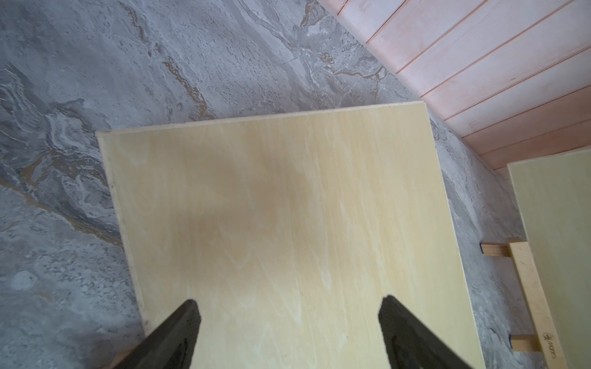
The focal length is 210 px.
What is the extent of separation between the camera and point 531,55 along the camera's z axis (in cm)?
28.4

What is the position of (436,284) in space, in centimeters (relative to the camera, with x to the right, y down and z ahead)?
(14.2, 8.8, 20.0)

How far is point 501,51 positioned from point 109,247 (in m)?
0.495

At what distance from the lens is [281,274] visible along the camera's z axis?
0.495ft

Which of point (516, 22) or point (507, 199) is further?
point (507, 199)

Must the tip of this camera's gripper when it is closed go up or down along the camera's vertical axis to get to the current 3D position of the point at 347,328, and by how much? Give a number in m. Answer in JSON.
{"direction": "down", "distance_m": 0.050}

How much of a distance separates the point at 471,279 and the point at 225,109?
41.2cm

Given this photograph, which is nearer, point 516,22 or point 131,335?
point 131,335

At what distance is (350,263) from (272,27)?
25.2 cm

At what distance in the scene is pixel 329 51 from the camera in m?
0.274

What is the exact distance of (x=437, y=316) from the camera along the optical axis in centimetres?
19.3

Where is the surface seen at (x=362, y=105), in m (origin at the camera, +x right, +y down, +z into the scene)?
(0.098, -0.106, 0.282)

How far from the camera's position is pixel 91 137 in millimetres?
148

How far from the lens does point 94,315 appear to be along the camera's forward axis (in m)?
0.133

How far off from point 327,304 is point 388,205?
0.324 ft

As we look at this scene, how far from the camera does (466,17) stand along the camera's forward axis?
26.8 centimetres

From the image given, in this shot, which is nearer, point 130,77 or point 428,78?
point 130,77

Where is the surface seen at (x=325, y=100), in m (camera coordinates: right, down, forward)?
(0.043, -0.101, 0.256)

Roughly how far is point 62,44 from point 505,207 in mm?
665

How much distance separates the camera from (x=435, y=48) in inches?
12.12

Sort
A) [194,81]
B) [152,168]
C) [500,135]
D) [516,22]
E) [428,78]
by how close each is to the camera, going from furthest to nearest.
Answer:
1. [500,135]
2. [428,78]
3. [516,22]
4. [194,81]
5. [152,168]

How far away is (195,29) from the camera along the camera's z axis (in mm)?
198

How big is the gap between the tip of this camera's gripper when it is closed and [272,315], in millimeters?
61

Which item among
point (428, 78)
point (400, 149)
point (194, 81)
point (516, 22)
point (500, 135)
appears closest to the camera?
point (194, 81)

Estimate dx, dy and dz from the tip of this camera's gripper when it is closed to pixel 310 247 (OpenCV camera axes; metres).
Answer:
(0.015, -0.008, 0.064)

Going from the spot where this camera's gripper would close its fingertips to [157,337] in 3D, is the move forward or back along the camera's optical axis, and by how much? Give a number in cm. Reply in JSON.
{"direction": "back", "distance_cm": 2.5}

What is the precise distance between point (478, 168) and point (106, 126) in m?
0.544
